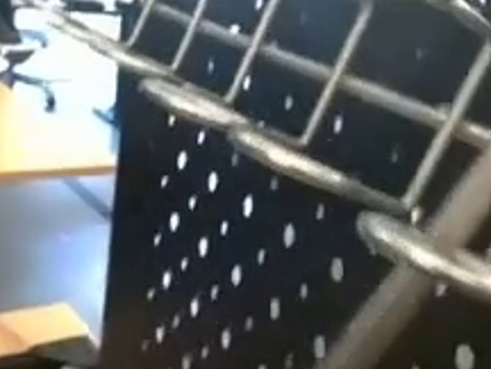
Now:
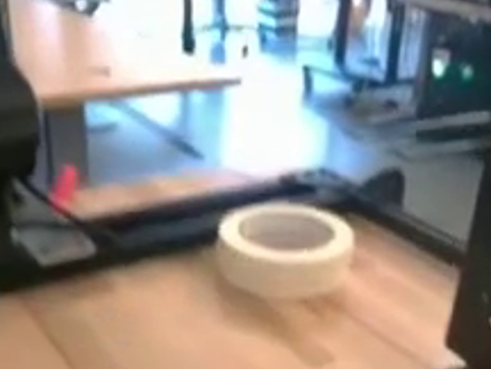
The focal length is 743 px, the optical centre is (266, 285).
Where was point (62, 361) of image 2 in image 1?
out of view
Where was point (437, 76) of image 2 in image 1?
hidden
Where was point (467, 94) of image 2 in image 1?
hidden
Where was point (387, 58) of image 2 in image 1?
hidden
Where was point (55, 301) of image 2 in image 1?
out of view
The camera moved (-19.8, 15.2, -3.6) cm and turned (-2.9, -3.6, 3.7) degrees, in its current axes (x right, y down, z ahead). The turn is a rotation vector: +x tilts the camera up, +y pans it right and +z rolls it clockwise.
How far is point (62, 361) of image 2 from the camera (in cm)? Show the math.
Same point in image 1: out of view, so can't triangulate
Depth by eye ≈ 50.9 cm
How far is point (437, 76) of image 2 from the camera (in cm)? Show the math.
Same point in image 1: hidden, so can't triangulate
Depth by eye ≈ 353.1 cm
